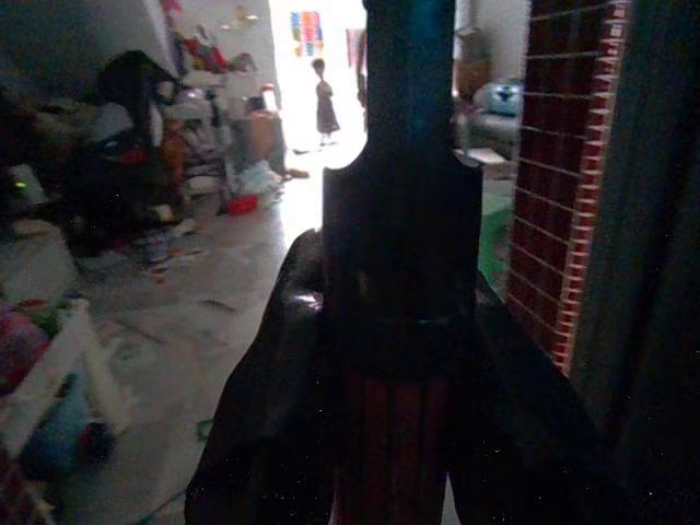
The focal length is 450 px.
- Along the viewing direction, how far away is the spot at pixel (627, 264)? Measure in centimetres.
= 60.5
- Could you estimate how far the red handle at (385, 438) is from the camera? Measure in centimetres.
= 6.8
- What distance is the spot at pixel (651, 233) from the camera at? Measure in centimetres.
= 58.5
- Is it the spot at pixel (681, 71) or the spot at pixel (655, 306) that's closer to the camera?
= spot at pixel (681, 71)
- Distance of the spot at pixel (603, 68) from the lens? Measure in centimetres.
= 51.5
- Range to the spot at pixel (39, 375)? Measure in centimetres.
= 84.1
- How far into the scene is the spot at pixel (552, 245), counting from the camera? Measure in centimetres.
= 63.0
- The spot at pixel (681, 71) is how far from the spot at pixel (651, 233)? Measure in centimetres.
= 19.8
